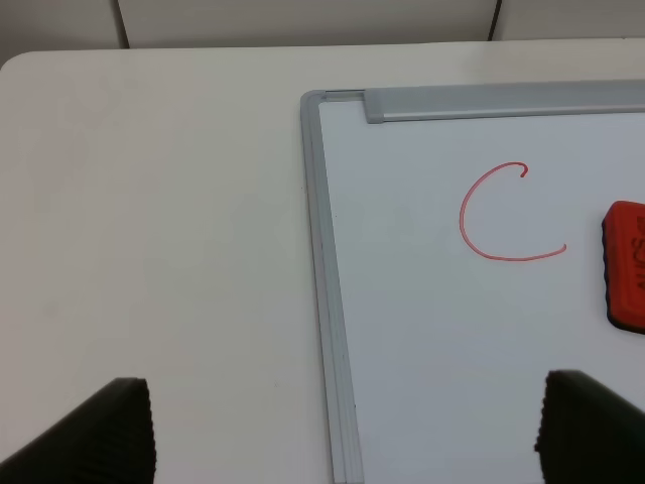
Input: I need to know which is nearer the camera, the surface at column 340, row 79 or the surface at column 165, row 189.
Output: It looks like the surface at column 165, row 189 is nearer.
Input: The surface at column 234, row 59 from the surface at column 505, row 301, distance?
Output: Approximately 36.7 cm.
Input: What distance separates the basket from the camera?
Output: No basket in view, so I can't say.
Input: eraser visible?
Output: yes
